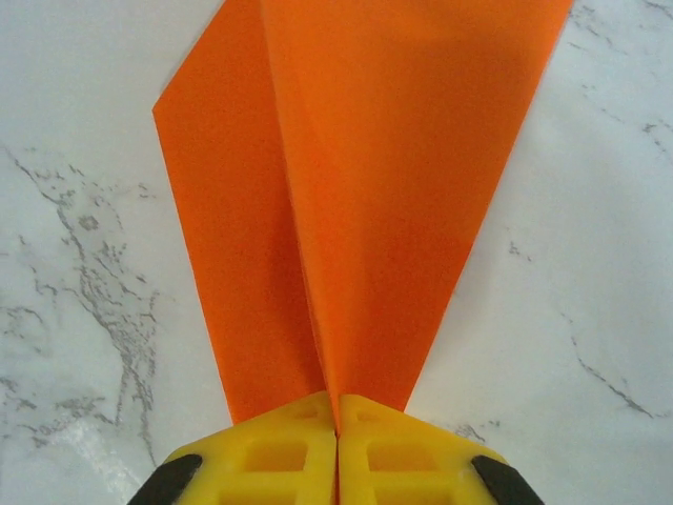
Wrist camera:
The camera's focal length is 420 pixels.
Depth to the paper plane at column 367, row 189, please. The paper plane at column 367, row 189 sits about 4 inches away.
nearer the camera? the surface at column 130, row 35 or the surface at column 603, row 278 It looks like the surface at column 603, row 278 is nearer.
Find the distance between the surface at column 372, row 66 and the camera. Roughly 5 inches.
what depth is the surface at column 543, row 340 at Looks like 4 inches.
